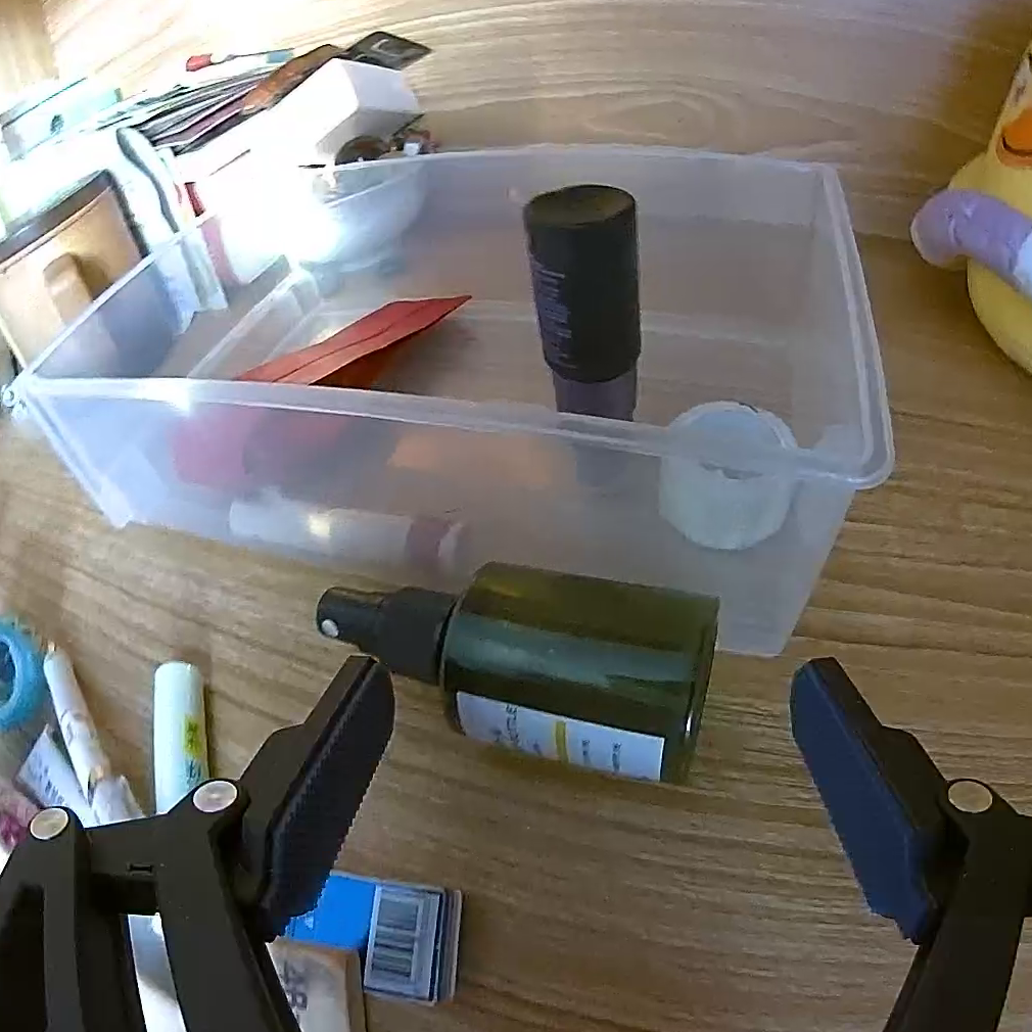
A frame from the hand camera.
Q: Relative to the black cap @ 397,629, tell me if the dark green pump bottle is right or left in the image.
A: right
Q: Is the dark green pump bottle skinnier than 18mm?
A: no
